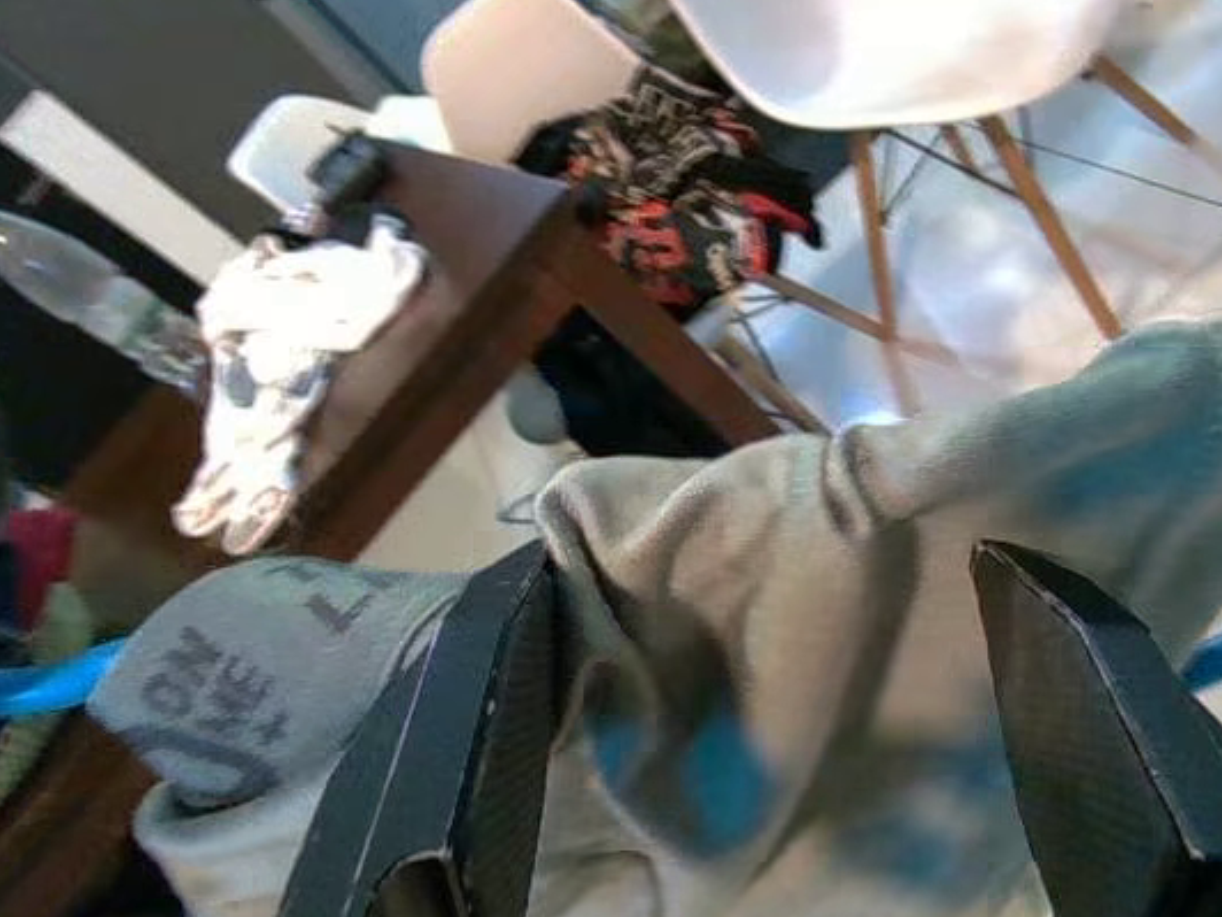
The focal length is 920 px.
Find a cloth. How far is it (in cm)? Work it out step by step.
Pixel: (283, 309)
Endpoints: (177, 527), (335, 242)
Span in the image = √((335 - 177)² + (527 - 242)²) = 326 px
True span ≈ 28.4 cm
Depth = focal length · true span / span in the image = 920 · 28.4 / 326 = 80.1 cm
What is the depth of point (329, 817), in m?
0.071
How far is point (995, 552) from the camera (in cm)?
10.2
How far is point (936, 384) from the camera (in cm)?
118.2
